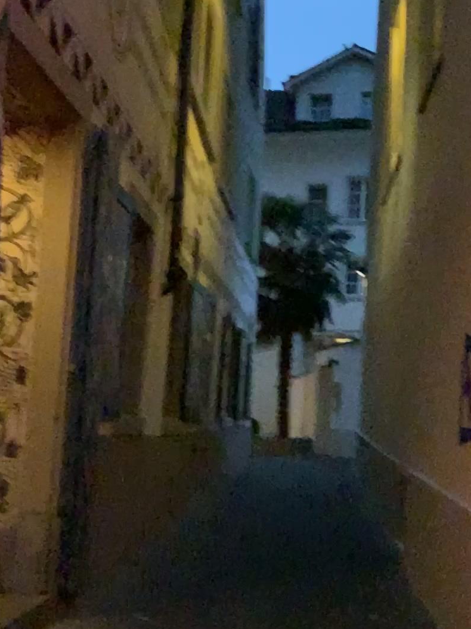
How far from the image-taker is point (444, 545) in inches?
194

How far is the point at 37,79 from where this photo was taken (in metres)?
4.44

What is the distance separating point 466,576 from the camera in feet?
14.4

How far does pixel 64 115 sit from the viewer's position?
4.80m
